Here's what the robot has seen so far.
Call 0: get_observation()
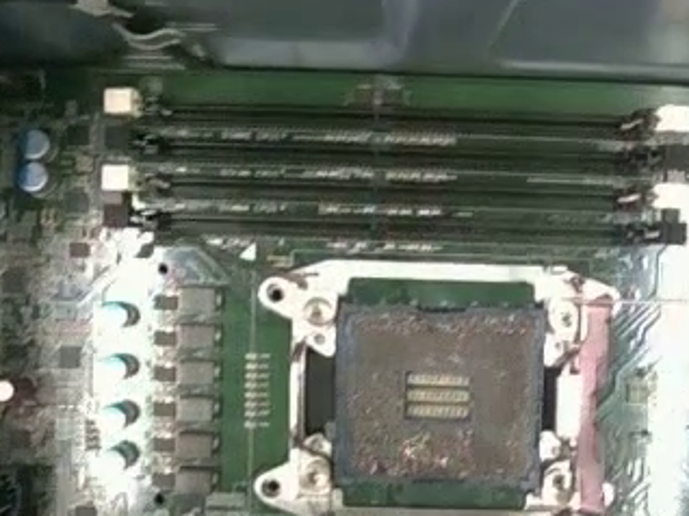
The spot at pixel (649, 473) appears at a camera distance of 24 cm.
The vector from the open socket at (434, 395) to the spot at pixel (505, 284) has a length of 4 cm.
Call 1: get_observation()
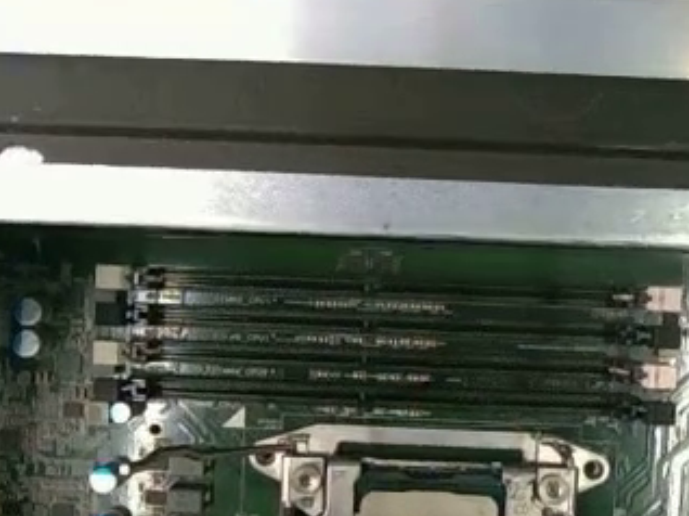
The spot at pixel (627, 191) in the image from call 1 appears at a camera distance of 10 cm.
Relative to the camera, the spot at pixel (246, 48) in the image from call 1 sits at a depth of 28 cm.
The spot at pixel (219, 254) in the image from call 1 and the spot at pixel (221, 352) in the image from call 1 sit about 3 cm from each other.
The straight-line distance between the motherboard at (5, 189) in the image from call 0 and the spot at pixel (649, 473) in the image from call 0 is 20 cm.
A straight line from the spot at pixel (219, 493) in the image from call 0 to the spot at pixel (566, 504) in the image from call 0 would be 10 cm long.
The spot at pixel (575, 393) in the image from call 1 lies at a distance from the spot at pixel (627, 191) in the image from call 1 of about 16 cm.
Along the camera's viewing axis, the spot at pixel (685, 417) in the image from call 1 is 24 cm out.
